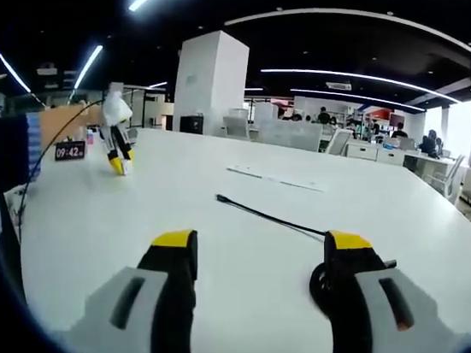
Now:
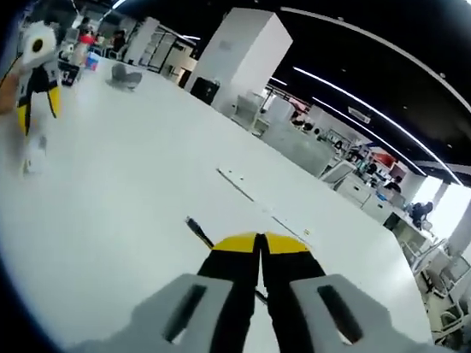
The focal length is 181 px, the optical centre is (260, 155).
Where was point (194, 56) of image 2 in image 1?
[169, 100]
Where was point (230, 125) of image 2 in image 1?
[226, 141]
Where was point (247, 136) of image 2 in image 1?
[244, 143]
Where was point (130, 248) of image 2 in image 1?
[181, 220]
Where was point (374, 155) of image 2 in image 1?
[370, 115]
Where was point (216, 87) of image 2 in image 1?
[201, 118]
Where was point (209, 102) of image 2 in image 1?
[201, 133]
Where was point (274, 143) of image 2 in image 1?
[271, 141]
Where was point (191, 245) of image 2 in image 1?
[223, 210]
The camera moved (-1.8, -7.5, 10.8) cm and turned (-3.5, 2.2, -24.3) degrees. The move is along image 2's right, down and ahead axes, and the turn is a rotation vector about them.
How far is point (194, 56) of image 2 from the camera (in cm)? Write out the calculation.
In image 1: (169, 100)
Lens distortion: too large to triangulate
Depth ≈ 330.6 cm
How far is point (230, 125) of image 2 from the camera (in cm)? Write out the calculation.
In image 1: (226, 141)
Lens distortion: small
Without the rotation = (226, 141) rotated by (3.5, -2.2, 24.3) degrees = (230, 116)
Parallax in y = 116 - 125 = -9 px, too small to triangulate
Depth ≈ 100.7 cm
